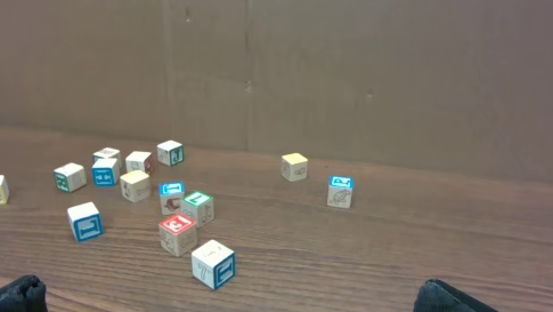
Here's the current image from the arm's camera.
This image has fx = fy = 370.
Query: What's the range from the camera to the brown cardboard wall located at (243,49)? No need to be exact. Write numbers in words.
Result: fifty-nine centimetres
Query: Would you say the cream cube located at (212,264) or the point at (227,137) is farther from the camera?
Result: the point at (227,137)
Query: Depth check: is the red-faced cube located at (177,231) in front of the point at (90,1) from the camera's point of view?
Result: yes
Query: Where along the depth axis is the point at (411,285), counting from the camera? No need to be exact. Write numbers in words.
Result: thirty-seven centimetres
Query: How far off is the point at (205,266) from whoever took this picture? No need to be exact. Write numbers in words.
Result: thirty-four centimetres
Query: What distance separates the point at (95,304) from the camera? No need to be exact. Write numbers in words.
Result: thirty-two centimetres
Query: How far does the point at (316,109) lie from the point of view of this shot? No need to be exact. Write numbers in words.
Result: sixty-one centimetres
